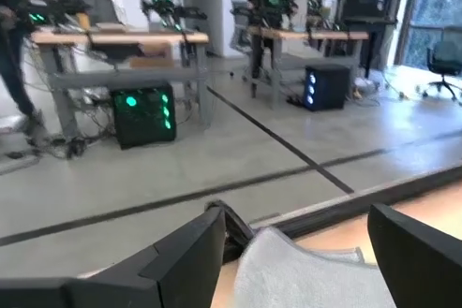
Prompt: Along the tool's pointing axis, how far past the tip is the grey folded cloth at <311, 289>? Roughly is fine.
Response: 5 inches.

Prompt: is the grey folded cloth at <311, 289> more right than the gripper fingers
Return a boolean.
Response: True

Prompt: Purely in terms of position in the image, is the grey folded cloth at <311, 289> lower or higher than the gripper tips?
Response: The grey folded cloth at <311, 289> is lower in the image.

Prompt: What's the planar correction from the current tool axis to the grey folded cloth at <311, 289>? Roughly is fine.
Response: 1 inch to the right / 6 inches down.

